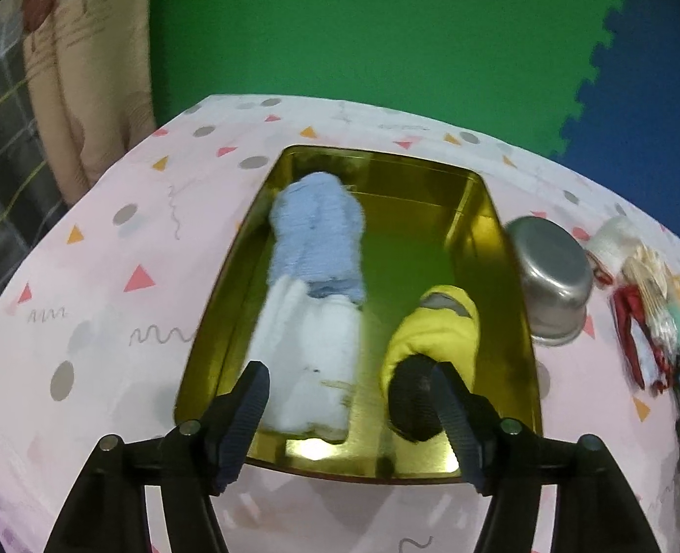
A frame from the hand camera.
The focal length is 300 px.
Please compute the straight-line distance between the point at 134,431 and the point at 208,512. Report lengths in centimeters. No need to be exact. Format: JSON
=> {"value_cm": 15}
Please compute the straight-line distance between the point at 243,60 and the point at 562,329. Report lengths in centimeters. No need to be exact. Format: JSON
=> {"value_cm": 59}
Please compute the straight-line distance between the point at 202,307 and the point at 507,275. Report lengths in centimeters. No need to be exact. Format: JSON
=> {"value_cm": 21}
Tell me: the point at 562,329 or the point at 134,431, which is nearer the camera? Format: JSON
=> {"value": "point at 134,431"}
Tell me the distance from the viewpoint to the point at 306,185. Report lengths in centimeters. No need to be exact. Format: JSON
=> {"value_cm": 23}
